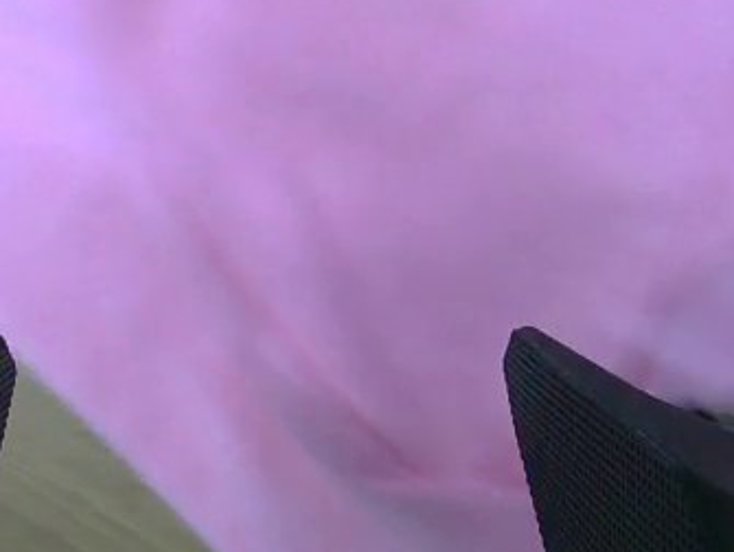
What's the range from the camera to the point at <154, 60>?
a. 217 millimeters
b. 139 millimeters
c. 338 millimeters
a
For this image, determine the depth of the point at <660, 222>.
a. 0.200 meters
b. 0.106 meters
a
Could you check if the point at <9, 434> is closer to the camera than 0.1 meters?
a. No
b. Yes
a
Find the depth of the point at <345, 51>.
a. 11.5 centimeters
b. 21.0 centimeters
b
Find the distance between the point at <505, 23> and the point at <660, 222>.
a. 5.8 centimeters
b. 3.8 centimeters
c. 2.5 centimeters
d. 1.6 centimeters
a
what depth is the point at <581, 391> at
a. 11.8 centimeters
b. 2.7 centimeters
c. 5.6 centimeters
a
